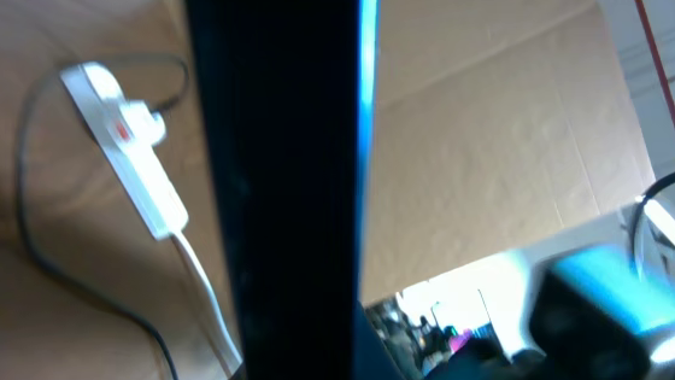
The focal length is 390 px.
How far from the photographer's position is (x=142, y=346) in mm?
366

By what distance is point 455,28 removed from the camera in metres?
0.786

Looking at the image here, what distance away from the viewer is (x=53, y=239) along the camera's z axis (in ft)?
1.041

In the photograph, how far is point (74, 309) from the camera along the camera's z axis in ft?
1.019

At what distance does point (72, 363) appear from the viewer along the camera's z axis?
0.290 meters

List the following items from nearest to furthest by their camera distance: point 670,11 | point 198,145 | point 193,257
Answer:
point 193,257 < point 198,145 < point 670,11

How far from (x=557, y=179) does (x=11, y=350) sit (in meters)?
0.916

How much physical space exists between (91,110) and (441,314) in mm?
2641

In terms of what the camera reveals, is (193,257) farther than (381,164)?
No

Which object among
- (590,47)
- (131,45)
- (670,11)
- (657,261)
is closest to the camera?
(131,45)

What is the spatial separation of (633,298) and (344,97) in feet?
0.371

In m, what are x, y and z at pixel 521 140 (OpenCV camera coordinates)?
(0.386, -0.104, 0.829)

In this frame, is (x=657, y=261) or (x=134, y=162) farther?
(x=657, y=261)

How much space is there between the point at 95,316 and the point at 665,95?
3941 mm

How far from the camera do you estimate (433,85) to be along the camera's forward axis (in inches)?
32.08

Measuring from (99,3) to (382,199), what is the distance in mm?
630

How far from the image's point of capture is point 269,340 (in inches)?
2.42

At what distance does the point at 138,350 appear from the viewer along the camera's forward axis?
1.172ft

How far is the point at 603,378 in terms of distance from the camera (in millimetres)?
122

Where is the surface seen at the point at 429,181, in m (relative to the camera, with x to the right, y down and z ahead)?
(0.201, -0.019, 0.864)

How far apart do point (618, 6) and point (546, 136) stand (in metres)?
2.949

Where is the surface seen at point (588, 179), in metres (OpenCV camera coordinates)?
(0.534, -0.023, 0.843)
